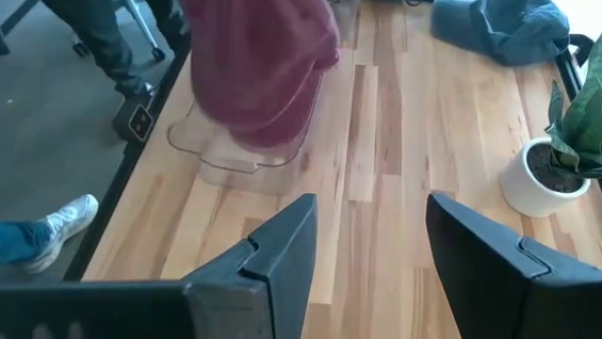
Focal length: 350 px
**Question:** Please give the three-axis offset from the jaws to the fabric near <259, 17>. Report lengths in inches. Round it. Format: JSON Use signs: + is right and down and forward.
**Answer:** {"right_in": -4, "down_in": -2, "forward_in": 9}

